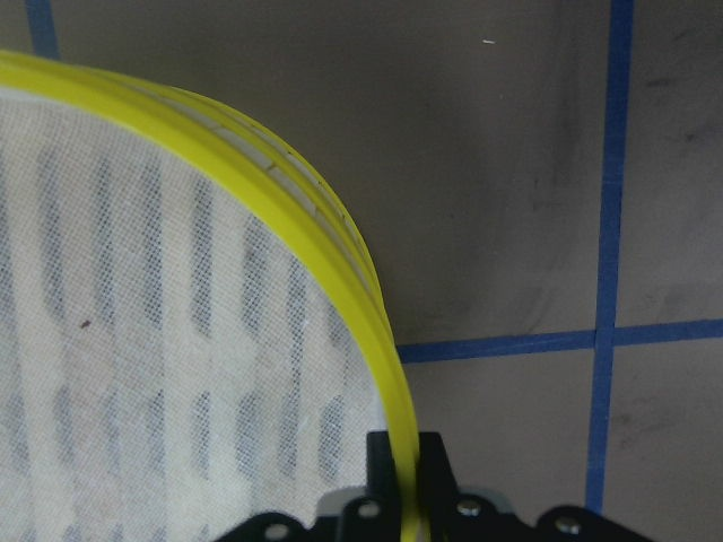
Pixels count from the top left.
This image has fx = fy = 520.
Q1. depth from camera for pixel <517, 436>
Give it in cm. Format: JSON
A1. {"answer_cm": 27.1}

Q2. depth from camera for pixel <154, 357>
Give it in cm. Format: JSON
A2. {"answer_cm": 15.7}

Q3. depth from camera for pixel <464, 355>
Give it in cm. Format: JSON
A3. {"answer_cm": 25.8}

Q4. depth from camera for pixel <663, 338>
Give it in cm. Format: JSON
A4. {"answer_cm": 26.2}

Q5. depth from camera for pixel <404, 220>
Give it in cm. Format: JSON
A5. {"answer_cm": 23.9}

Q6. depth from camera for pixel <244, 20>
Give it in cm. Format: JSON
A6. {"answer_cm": 21.5}

